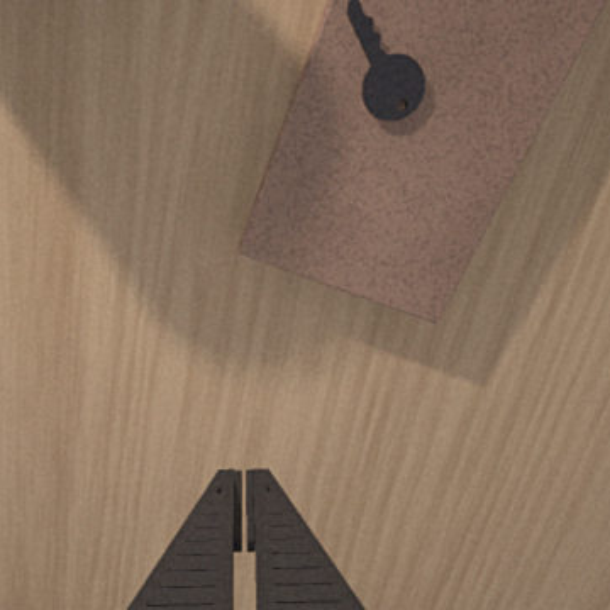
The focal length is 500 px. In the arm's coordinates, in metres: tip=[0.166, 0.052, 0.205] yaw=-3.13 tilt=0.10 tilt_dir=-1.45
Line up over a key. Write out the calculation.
Key: pixel (385, 72)
Where the gripper would land: (245, 328)
Gap right in the picture ≈ 0.050 m
Gap up in the picture ≈ 0.108 m
Picture right, in the arm's axes = (cos(yaw), sin(yaw)) = (cos(-3.13), sin(-3.13)) = (-1.000, -0.012)
Picture up, in the arm's axes = (-sin(yaw), cos(yaw)) = (0.012, -1.000)
Move = gap right × picture right + gap up × picture up = 0.050 × (-1.000, -0.012) + 0.108 × (0.012, -1.000) = (-0.049, -0.109) m
Goal = tip + move = (0.166, 0.052) + (-0.049, -0.109) = (0.117, -0.057) m
Distance to move = √((-0.049)² + (-0.109)²) = 0.120 m
Lined up before moving (within 0.02 m)? 0.120 ≥ 0.02, so no
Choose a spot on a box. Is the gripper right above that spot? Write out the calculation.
Box: pixel (419, 166)
Where the gripper would land: (245, 328)
Gap right in the picture ≈ 0.067 m
Gap up in the picture ≈ 0.075 m
Picture right, in the arm's axes = (cos(yaw), sin(yaw)) = (cos(-3.13), sin(-3.13)) = (-1.000, -0.012)
Picture up, in the arm's axes = (-sin(yaw), cos(yaw)) = (0.012, -1.000)
Move = gap right × picture right + gap up × picture up = 0.067 × (-1.000, -0.012) + 0.075 × (0.012, -1.000) = (-0.066, -0.076) m
Goal = tip + move = (0.166, 0.052) + (-0.066, -0.076) = (0.100, -0.024) m
Distance to move = √((-0.066)² + (-0.076)²) = 0.101 m
Lined up (within 0.02 m)? 0.101 ≥ 0.02, so no
